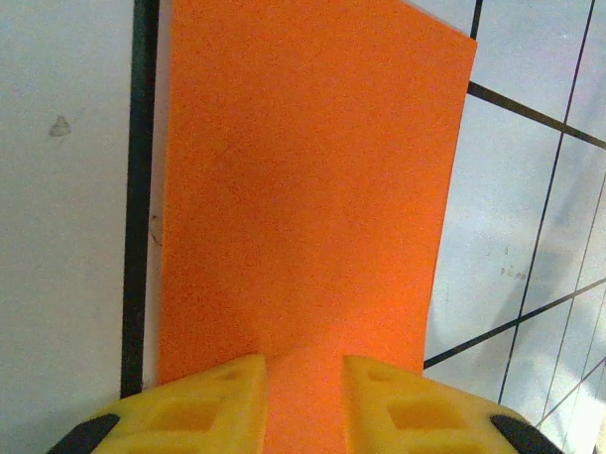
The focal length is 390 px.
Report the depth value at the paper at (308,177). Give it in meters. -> 0.090
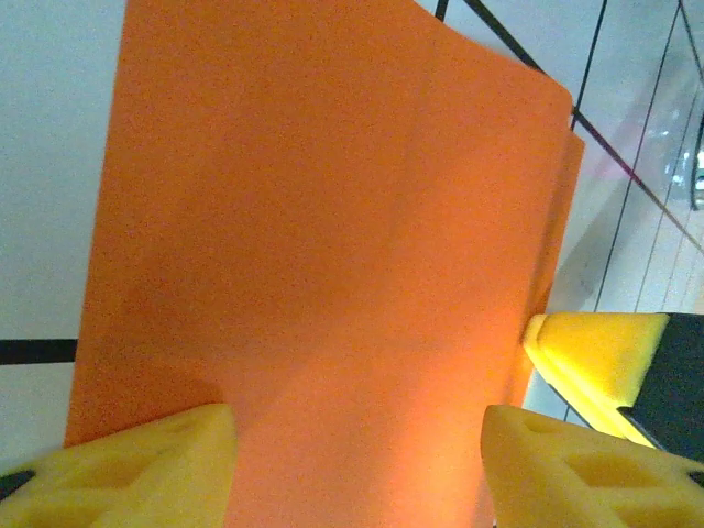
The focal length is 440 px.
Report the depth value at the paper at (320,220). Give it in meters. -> 0.101
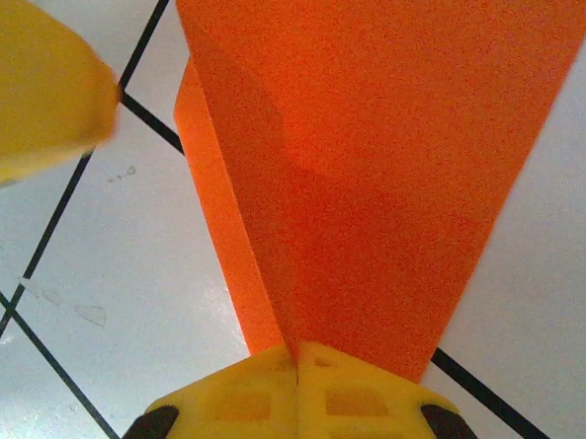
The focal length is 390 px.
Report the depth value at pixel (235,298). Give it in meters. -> 0.117
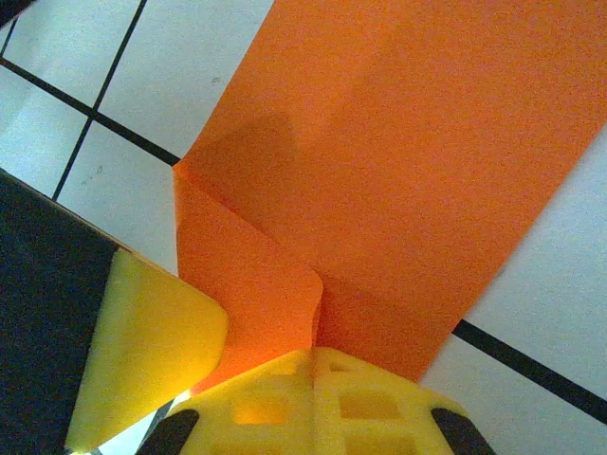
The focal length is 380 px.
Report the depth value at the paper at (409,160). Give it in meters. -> 0.094
